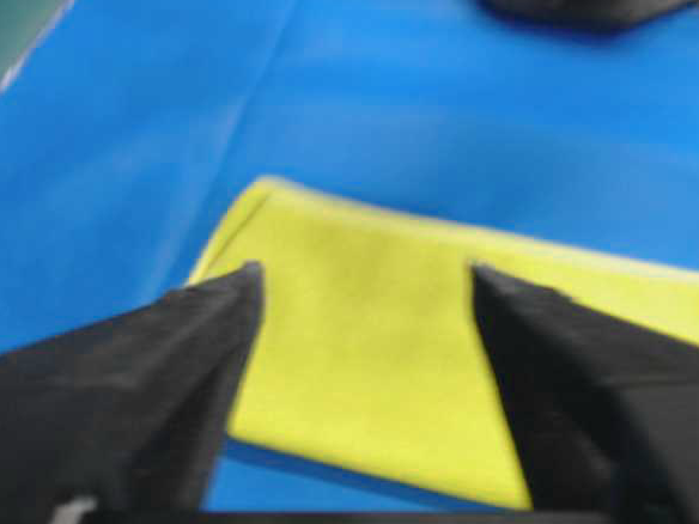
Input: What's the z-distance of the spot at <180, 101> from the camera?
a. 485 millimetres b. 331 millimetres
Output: a
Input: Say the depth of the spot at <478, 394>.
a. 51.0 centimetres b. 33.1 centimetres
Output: b
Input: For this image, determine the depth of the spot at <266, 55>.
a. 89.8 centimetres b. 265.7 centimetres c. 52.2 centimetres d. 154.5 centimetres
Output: c
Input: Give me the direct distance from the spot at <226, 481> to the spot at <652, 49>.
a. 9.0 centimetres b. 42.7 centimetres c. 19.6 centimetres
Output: b
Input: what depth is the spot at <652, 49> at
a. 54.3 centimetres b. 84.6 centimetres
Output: a
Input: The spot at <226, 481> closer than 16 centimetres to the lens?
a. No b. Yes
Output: a
